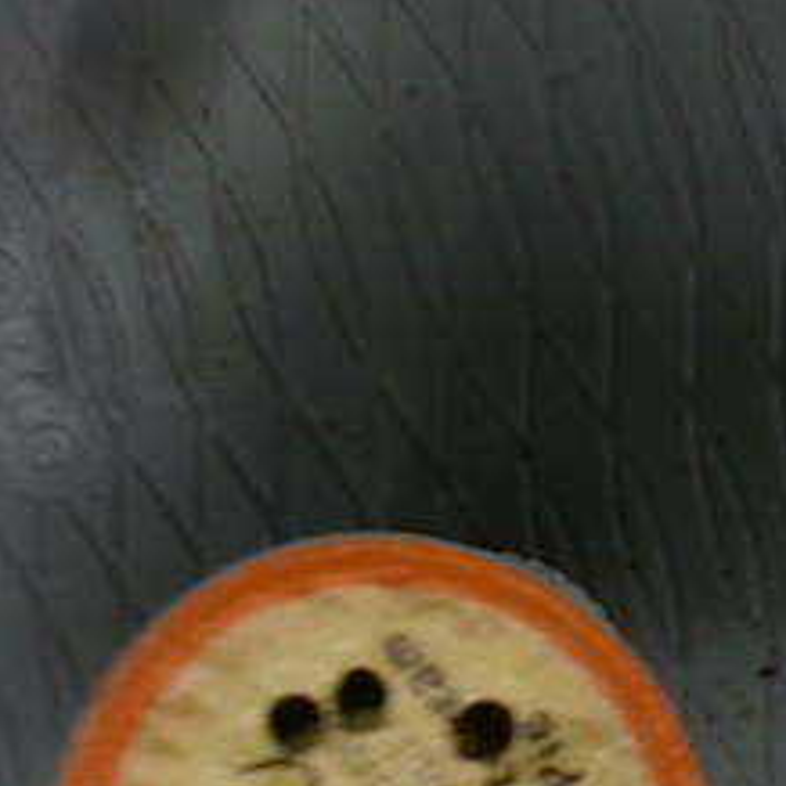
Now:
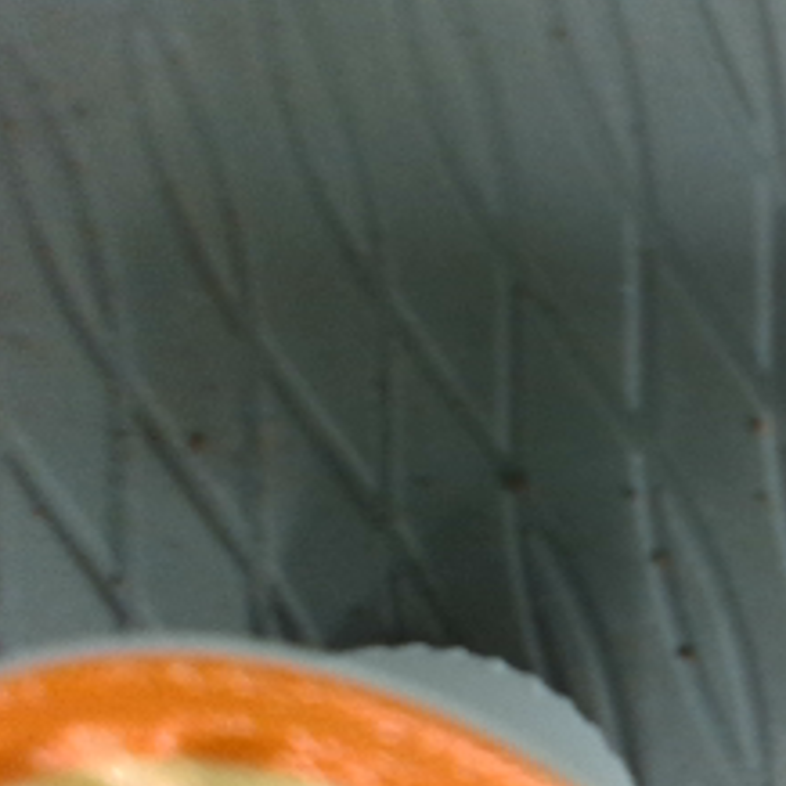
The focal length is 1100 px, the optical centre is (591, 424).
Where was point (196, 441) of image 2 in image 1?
[331, 427]
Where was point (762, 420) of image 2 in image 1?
[687, 418]
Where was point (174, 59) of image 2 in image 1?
[326, 190]
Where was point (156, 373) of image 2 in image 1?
[308, 383]
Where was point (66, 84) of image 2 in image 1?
[259, 204]
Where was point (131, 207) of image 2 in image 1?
[296, 280]
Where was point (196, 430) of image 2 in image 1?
[331, 420]
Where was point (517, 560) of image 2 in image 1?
[530, 505]
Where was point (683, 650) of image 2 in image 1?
[632, 565]
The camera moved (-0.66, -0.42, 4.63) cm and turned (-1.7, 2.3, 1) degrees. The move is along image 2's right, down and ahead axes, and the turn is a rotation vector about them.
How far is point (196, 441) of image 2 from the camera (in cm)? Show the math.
Same point in image 1: (331, 427)
Lens distortion: small
Corrected for the turn = (331, 427) rotated by (1.7, -2.3, -1) degrees = (284, 399)
Parallax in x = 284 - 196 = 88 px
Pixels from centre = 284 - 591 = -307 px
Depth = (focal length × move right - pixels from centre × move ahead) / parallax = (1100 × (-0.66) - (-307) × 4.63) / 88 = (-726 - (-1421.41)) / 88 = 695.41 / 88 = 7.9 cm
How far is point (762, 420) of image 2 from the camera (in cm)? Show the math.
Same point in image 1: (687, 418)
Lens distortion: small
Corrected for the turn = (687, 418) rotated by (1.7, -2.3, -1) degrees = (642, 384)
Parallax in x = 642 - 762 = -120 px
Pixels from centre = 642 - 591 = 51 px
Depth = (focal length × move right - pixels from centre × move ahead) / parallax = (1100 × (-0.66) - 51 × 4.63) / (-120) = (-726 - 236.13) / (-120) = -962.13 / (-120) = 8.0 cm
